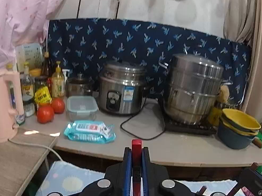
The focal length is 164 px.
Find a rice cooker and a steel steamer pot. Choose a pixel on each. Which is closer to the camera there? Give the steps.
Rice cooker: at (123, 88), depth: about 79.0 cm
Steel steamer pot: at (194, 88), depth: about 70.1 cm
Depths: 70.1 < 79.0
Closer: steel steamer pot
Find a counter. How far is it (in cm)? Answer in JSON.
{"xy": [189, 147], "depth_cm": 69.0}
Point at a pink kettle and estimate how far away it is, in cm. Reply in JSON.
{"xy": [0, 107], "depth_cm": 41.2}
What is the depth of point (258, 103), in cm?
94.9
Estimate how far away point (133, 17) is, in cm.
100.7
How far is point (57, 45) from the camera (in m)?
0.990
